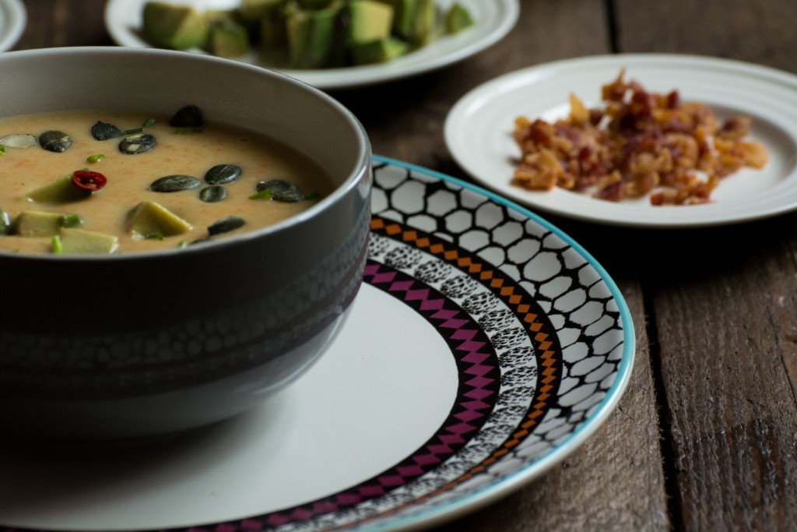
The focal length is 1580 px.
**Quick one: depth of the dark pumpkin seed at (174, 184)? Answer in inches. A rough figure will do. Leave out the unit.**
16

**Please report the distance between the lens and the diced avocado at (43, 223). Answer in inches. A rough figure will do. Leave out the unit.**
15

